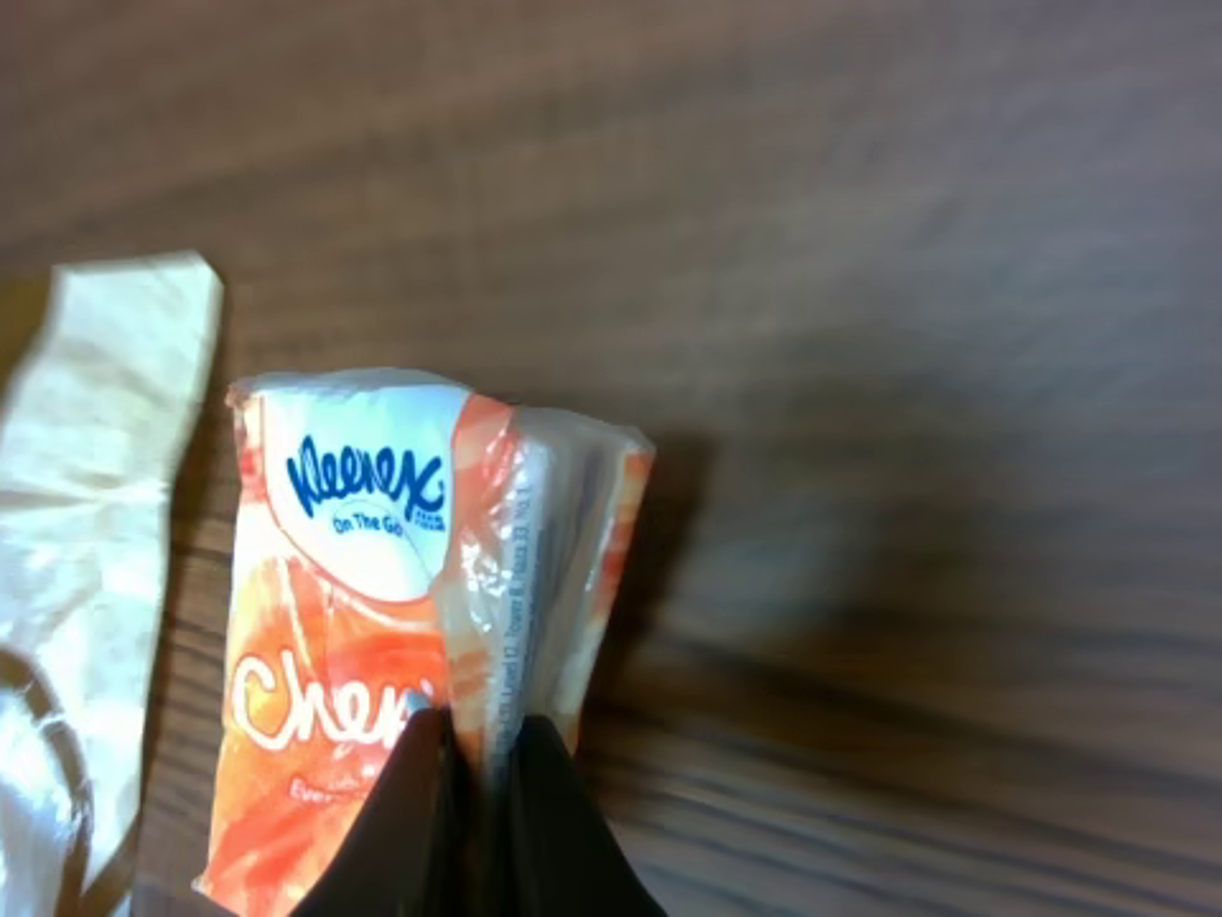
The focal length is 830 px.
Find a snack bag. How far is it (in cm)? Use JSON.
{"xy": [436, 513], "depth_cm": 9.5}
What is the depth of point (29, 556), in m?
0.150
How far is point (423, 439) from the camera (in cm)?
9.5
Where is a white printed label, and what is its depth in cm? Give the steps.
Pixel: (357, 444)
Edge pixels: (365, 393), (365, 594)
Size in the image = 594 - 393 = 201 px
Real size ≈ 2.5 cm
Depth = focal length · real size / size in the image = 830 · 2.5 / 201 = 10.3 cm
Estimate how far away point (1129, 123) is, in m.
0.100
